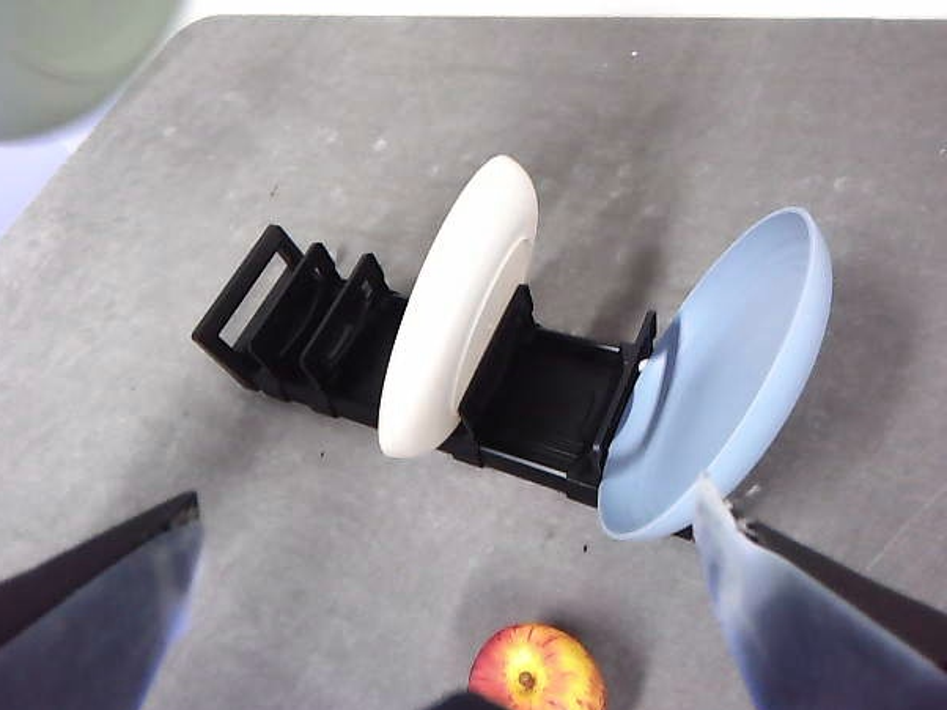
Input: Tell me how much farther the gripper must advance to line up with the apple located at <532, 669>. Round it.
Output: about 17 cm
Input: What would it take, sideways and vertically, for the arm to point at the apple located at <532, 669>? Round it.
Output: right 4 cm and down 20 cm
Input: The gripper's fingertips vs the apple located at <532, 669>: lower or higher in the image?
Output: higher
